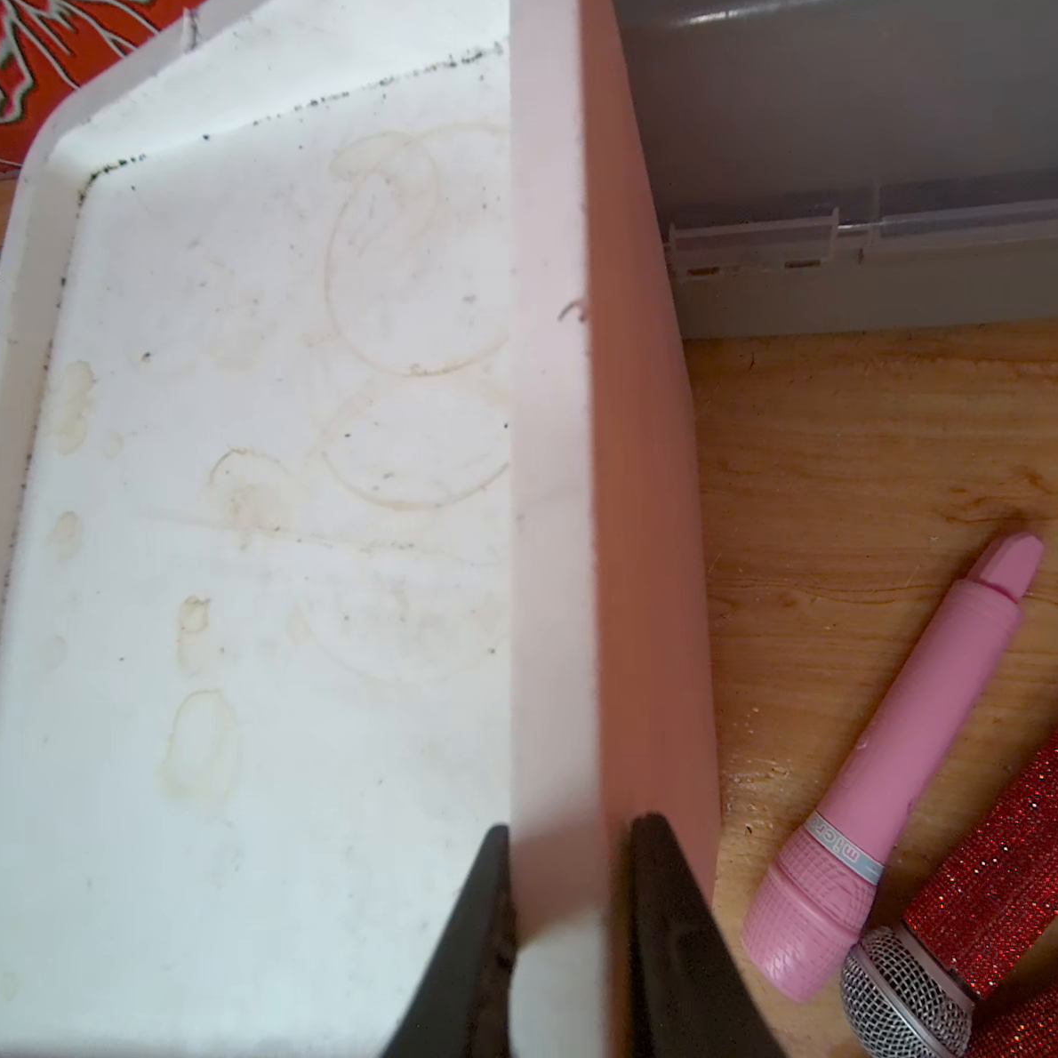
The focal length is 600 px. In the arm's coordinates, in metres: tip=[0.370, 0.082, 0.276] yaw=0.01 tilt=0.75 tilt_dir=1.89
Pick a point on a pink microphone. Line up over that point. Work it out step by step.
Pink microphone: at (810, 908)
Spot straight below the gripper: (585, 853)
Error right in the picture ≈ 0.045 m
Error up in the picture ≈ -0.071 m
Picture right, in the arm's axes = (cos(yaw), sin(yaw)) = (cos(0.01), sin(0.01)) = (1.000, 0.010)
Picture up, in the arm's axes = (-sin(yaw), cos(yaw)) = (-0.010, 1.000)
Move = error right × picture right + error up × picture up = 0.045 × (1.000, 0.010) + (-0.071) × (-0.010, 1.000) = (0.046, -0.071) m
Target = tip + move = (0.370, 0.082) + (0.046, -0.071) = (0.416, 0.011) m
Length of the move = √(0.046² + (-0.071)²) = 0.085 m
Lined up before the move (within 0.02 m)? 0.085 ≥ 0.02, so no
